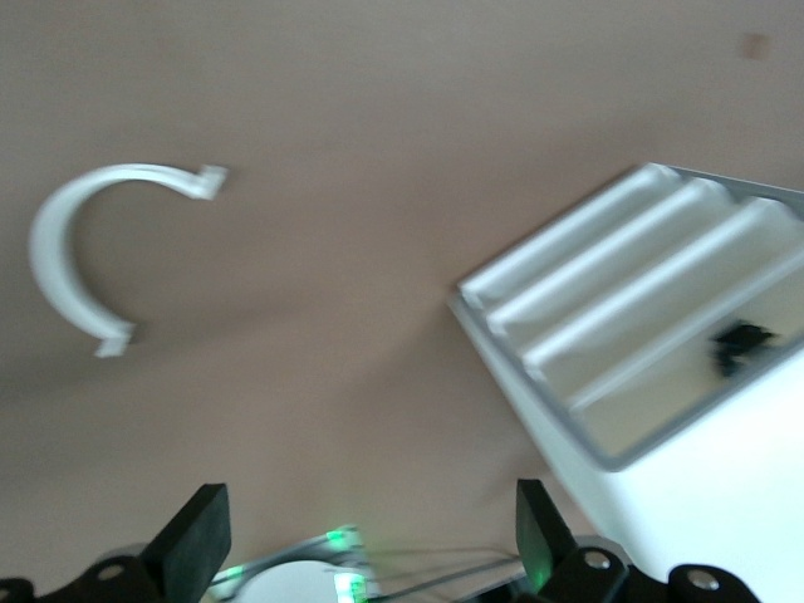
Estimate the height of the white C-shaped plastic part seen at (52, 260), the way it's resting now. 0.9 inches
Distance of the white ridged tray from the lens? 16.4 inches
